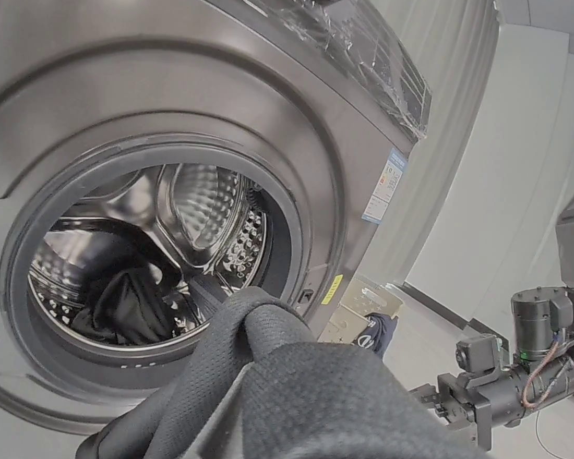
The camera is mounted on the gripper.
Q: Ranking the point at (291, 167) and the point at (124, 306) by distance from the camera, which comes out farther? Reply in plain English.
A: Looks like the point at (124, 306).
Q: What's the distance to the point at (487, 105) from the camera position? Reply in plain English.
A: Roughly 205.1cm.
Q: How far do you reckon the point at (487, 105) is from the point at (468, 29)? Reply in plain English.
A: They're about 87.1cm apart.
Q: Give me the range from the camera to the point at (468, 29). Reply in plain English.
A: It's about 144.5cm away.
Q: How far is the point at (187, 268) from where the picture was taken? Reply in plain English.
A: I'd estimate 59.1cm.
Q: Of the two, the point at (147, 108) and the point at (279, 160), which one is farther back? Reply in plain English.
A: I'd go with the point at (279, 160).
